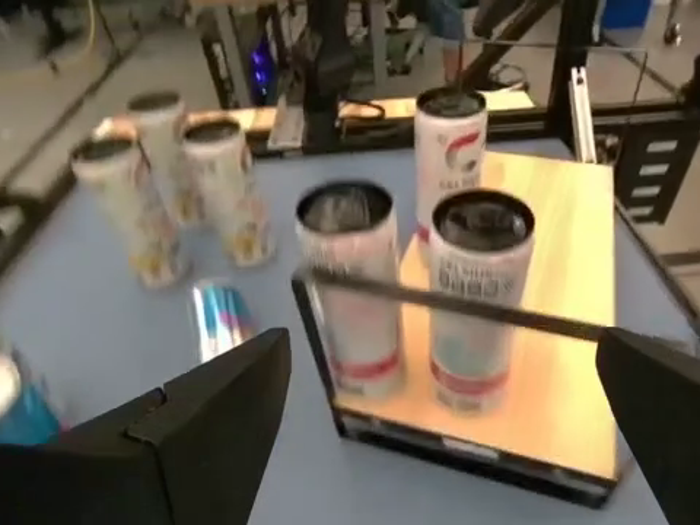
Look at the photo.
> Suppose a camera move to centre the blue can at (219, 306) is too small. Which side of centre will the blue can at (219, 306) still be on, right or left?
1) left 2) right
1
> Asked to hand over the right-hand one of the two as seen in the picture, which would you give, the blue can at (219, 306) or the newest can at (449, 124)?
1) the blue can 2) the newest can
2
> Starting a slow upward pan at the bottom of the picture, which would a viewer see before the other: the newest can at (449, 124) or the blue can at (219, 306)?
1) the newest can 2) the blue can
2
